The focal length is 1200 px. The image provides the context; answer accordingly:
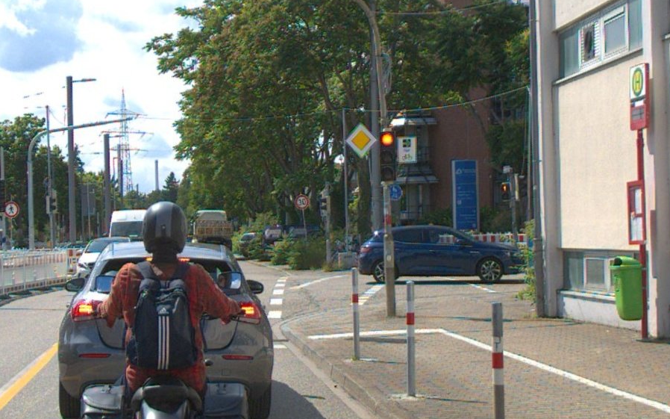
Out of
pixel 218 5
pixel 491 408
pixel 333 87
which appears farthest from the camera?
pixel 218 5

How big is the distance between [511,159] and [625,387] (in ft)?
124

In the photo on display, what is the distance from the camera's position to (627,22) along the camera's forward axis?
643 inches

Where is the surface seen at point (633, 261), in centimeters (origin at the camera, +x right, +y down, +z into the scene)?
(357, 61, 1489)

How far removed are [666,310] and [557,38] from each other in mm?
5736

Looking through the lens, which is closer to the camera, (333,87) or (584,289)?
(584,289)

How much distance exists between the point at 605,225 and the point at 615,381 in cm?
620

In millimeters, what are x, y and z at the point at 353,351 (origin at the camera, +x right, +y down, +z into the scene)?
(217, 1671, 14952)

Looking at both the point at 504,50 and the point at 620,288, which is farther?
the point at 504,50

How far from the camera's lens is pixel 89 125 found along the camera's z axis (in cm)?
4545

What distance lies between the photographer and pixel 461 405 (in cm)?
1005

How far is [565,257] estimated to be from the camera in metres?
19.3

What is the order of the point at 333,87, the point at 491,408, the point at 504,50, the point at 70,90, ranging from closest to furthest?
the point at 491,408 → the point at 504,50 → the point at 70,90 → the point at 333,87

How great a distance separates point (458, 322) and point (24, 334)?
6924 millimetres

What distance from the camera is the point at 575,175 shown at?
60.5 ft

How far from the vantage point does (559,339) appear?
15.3 meters

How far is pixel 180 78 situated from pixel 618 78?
53225 millimetres

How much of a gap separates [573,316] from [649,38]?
4912 millimetres

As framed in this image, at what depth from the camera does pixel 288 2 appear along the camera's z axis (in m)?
50.4

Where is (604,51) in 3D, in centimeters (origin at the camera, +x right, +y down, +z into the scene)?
(376, -210, 1734)

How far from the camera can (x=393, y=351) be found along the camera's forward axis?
1459 cm

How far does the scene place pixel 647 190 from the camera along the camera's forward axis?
50.9 ft

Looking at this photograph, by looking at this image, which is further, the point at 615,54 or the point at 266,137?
the point at 266,137
